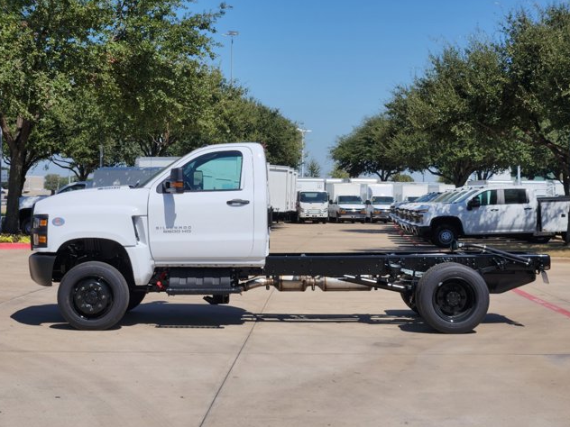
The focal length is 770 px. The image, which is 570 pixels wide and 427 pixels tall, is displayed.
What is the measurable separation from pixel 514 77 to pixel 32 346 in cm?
1683

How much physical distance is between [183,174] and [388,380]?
3.69 meters

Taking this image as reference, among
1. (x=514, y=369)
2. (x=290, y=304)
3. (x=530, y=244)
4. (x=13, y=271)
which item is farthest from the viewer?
(x=530, y=244)

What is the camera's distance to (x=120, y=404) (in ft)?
20.3

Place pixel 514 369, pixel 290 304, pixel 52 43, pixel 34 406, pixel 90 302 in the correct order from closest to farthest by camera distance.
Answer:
pixel 34 406, pixel 514 369, pixel 90 302, pixel 290 304, pixel 52 43

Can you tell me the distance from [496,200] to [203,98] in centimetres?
1039

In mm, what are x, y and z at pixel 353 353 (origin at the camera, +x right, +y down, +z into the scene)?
(733, 1490, 8157)

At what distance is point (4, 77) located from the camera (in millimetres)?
19367

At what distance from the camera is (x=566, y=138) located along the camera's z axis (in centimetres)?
4230

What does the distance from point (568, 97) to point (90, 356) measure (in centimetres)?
1494

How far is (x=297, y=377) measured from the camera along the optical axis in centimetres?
714

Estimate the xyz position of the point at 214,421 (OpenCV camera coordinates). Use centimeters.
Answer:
(-53, 156, 575)

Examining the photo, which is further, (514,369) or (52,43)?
(52,43)

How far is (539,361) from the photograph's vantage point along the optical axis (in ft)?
25.7

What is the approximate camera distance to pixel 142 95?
76.3 ft

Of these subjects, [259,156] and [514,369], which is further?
[259,156]

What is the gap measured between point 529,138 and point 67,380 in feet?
72.5

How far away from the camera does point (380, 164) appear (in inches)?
2914

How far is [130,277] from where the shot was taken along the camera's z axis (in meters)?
9.66

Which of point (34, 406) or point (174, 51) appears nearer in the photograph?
point (34, 406)

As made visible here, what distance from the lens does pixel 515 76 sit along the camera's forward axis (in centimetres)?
2148

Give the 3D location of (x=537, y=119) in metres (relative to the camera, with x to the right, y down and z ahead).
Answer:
(7.33, -2.74, 22.32)

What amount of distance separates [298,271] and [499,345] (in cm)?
248
